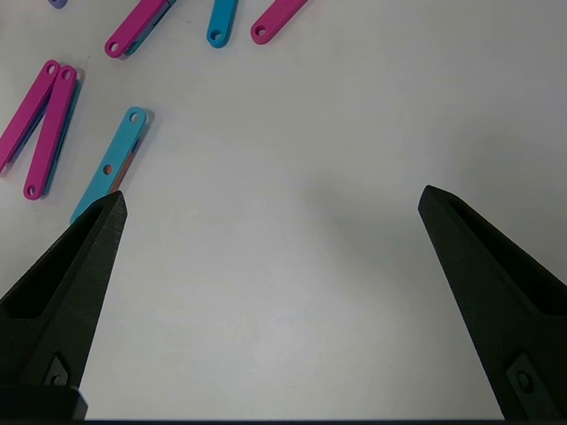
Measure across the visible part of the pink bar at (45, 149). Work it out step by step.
Physical size ≈ 12.9 cm
Opposite edges: (31, 199), (70, 66)
Size in pixels = √((70 - 31)² + (199 - 66)²) = 139 px
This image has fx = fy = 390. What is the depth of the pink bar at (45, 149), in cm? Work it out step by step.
Distance = focal length × physical size / size in pixels = 390 × 12.9 / 139 = 36.2 cm
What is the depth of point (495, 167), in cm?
25.3
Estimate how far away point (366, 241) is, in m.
0.270
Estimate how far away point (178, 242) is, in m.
0.312
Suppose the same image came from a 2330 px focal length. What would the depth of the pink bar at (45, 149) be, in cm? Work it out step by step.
Distance = focal length × physical size / size in pixels = 2330 × 12.9 / 139 = 216.2 cm
